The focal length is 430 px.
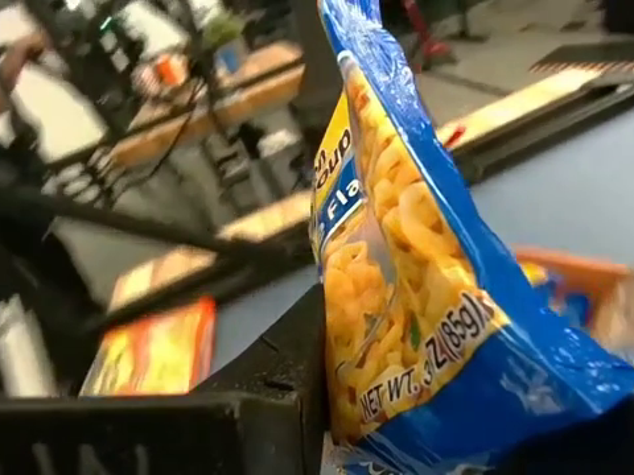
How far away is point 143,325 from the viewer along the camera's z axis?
0.43 m

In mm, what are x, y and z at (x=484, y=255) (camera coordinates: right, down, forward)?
(24, 3, 61)

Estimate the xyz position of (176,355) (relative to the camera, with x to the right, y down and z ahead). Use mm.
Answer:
(-119, 101, 381)

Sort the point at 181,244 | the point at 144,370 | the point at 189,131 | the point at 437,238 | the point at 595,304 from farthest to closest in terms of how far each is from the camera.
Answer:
1. the point at 189,131
2. the point at 181,244
3. the point at 144,370
4. the point at 595,304
5. the point at 437,238

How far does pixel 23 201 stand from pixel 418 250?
1.394ft

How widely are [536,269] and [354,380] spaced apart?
18.2cm

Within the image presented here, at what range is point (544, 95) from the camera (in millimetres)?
575

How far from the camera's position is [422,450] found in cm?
6.6

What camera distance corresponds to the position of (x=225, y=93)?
140.0 cm

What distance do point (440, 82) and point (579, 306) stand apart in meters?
3.26

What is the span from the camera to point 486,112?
599 mm

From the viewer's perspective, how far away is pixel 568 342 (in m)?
0.05

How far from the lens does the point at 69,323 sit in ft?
1.43

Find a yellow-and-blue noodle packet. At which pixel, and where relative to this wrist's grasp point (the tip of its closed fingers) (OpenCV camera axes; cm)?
(404, 284), offset (-0.6, -1.0, -3.8)

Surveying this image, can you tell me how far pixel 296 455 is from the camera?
0.06 metres

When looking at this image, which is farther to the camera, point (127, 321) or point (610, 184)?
point (127, 321)

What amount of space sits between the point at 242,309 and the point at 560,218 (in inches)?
12.67

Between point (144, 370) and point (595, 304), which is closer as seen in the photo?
point (595, 304)
